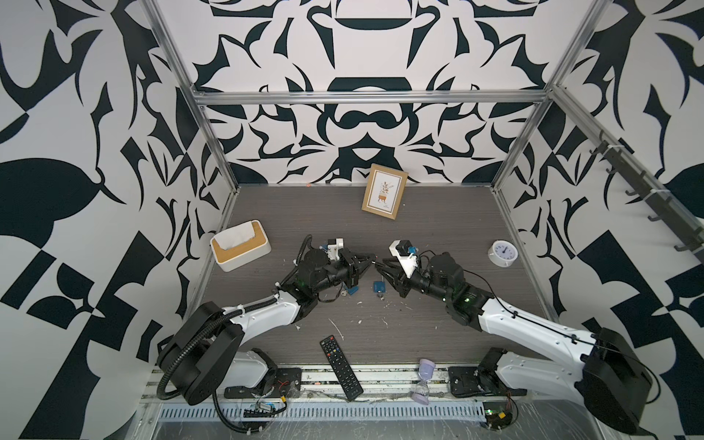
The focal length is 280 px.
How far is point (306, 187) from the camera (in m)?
1.240
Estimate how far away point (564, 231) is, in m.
0.891
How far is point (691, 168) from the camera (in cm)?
56.4
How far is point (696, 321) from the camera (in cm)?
55.0
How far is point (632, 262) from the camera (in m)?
0.677
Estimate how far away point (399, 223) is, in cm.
111.9
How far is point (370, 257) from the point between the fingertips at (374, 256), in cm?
1.4
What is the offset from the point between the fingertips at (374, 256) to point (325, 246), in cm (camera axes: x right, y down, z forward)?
-13.9, -2.9, 0.8
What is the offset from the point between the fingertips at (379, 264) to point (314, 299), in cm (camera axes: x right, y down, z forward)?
-16.5, 6.2, -11.4
